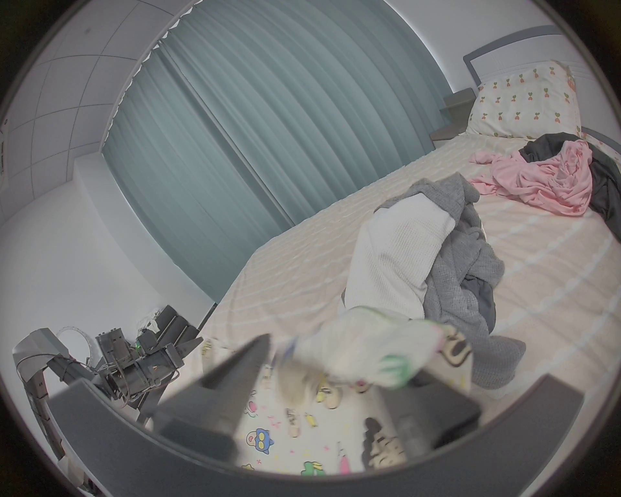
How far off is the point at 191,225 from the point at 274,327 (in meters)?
1.656

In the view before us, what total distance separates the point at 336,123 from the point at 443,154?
0.717 metres

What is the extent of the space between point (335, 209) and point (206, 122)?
1266mm

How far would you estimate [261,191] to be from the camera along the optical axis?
1284mm

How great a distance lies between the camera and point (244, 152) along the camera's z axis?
3.724 feet

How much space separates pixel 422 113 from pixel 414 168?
0.755 meters

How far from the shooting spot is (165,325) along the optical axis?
1420 millimetres

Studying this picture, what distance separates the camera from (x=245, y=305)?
2.034 feet

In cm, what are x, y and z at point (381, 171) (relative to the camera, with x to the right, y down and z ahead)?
(52.5, -56.9, 111.1)

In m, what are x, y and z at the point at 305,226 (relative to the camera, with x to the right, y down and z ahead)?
(-0.026, -0.128, 0.993)

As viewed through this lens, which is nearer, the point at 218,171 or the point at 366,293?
the point at 366,293

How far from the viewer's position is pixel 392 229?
200 millimetres

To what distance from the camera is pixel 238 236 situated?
152.7cm

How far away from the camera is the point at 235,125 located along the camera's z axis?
102.9cm

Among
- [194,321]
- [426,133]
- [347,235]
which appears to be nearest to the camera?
[347,235]

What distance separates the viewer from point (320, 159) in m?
1.122

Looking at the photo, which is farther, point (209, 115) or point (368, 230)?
point (209, 115)

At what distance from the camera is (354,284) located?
0.768 ft

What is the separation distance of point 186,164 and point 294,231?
1.211 m

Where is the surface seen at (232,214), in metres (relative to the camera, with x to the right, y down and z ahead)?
(-0.706, -0.307, 1.412)

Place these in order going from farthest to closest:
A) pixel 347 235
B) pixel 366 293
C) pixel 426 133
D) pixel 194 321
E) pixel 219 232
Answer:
pixel 194 321, pixel 219 232, pixel 426 133, pixel 347 235, pixel 366 293

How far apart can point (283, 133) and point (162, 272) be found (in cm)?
205.4

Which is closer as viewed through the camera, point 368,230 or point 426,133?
point 368,230
